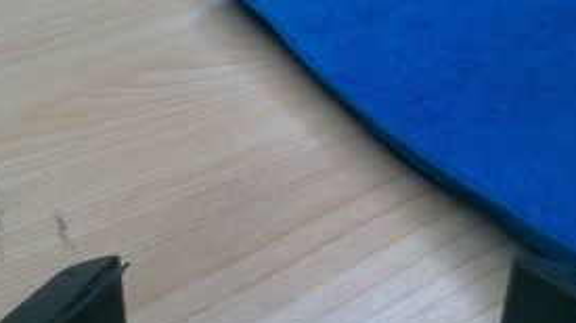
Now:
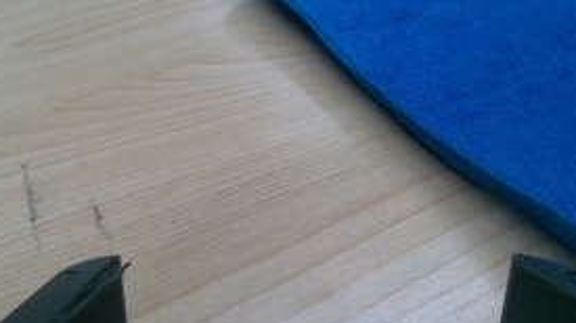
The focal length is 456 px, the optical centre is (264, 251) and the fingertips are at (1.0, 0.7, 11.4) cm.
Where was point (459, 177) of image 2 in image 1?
[424, 178]
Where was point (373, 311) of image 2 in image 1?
[335, 316]
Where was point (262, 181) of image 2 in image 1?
[227, 187]
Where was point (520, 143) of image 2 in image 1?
[484, 143]
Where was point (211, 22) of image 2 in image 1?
[178, 26]
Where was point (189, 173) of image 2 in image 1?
[154, 180]
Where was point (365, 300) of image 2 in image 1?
[328, 305]
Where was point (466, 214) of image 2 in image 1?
[429, 216]
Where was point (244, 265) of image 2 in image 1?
[207, 272]
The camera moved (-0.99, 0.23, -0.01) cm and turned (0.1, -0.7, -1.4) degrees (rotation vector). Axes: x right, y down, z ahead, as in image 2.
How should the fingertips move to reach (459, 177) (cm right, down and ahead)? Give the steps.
Match in image 1: (424, 178)
Lens distortion: small
Without the rotation = (424, 178) rotated by (-0.1, 0.7, 1.4) degrees = (432, 183)
Shift in x = 432 - 459 = -27 px
Pixels from centre = 432 - 264 = 168 px
Depth = (focal length * move right - pixels from centre * move ahead) / shift = (456 * (-0.99) - 168 * (-0.01)) / (-27) = (-451.44 - (-1.68)) / (-27) = -449.76 / (-27) = 16.7 cm
Right of the camera = (x - centre x) * depth / focal length = (459 - 264) * 16.7 / 456 = 7.1 cm
Down from the camera = (y - centre y) * depth / focal length = (177 - 251) * 16.7 / 456 = -2.7 cm
From the fingertips = (right, down, depth) - fingertips = (7.1, -2.7, 16.7) - (1.0, 0.7, 11.4) = (6.1, -3.4, 5.3) cm
Between the fingers? no
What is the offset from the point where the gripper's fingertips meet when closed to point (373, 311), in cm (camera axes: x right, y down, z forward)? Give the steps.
Match in image 1: (335, 316)
Lens distortion: small
Without the rotation = (335, 316) rotated by (-0.1, 0.7, 1.4) degrees = (339, 319)
Shift in x = 339 - 373 = -34 px
Pixels from centre = 339 - 264 = 75 px
Depth = (focal length * move right - pixels from centre * move ahead) / shift = (456 * (-0.99) - 75 * (-0.01)) / (-34) = (-451.44 - (-0.75)) / (-34) = -450.69 / (-34) = 13.3 cm
Right of the camera = (x - centre x) * depth / focal length = (373 - 264) * 13.3 / 456 = 3.2 cm
Down from the camera = (y - centre y) * depth / focal length = (311 - 251) * 13.3 / 456 = 1.8 cm
From the fingertips = (right, down, depth) - fingertips = (3.2, 1.8, 13.3) - (1.0, 0.7, 11.4) = (2.2, 1.1, 1.9) cm
Between the fingers? maybe
